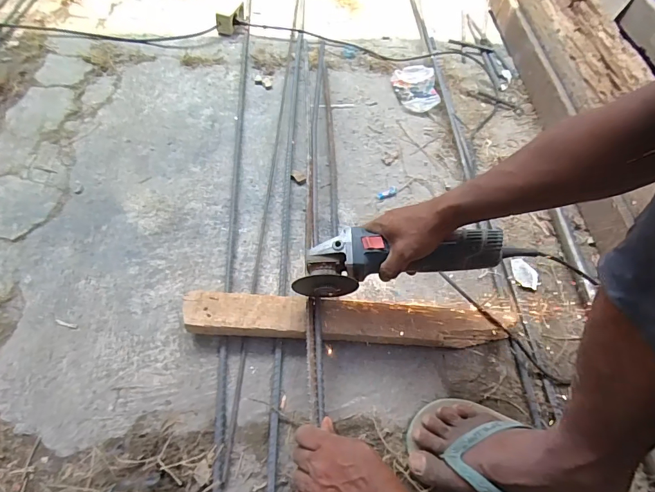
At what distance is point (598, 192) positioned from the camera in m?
0.416

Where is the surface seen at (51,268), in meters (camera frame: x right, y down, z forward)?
(-0.439, 0.035, 0.643)

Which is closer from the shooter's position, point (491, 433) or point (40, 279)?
point (491, 433)

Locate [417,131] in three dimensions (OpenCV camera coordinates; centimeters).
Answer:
(20.8, -26.7, 94.0)

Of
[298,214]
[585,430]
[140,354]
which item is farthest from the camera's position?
[298,214]

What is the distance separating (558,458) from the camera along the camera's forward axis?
42.7 cm

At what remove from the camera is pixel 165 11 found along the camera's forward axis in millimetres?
1229

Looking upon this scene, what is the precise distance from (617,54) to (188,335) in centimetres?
96.4

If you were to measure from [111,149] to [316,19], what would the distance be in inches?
30.44

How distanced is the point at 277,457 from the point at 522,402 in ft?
1.171

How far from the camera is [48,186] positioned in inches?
29.66

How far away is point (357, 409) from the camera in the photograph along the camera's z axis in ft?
1.831

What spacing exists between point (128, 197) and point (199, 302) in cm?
29.9

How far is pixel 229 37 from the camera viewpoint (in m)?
1.120

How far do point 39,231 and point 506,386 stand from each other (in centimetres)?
79.7

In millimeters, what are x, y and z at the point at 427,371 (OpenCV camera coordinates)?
(149, 187, 605)

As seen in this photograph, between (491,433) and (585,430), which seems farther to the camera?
(491,433)

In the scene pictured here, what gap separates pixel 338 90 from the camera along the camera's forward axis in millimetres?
1007

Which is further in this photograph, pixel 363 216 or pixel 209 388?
pixel 363 216

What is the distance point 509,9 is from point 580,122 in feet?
3.318

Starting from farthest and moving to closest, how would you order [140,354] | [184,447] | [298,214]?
[298,214]
[140,354]
[184,447]

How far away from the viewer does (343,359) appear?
1.960 ft

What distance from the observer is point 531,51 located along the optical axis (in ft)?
3.430
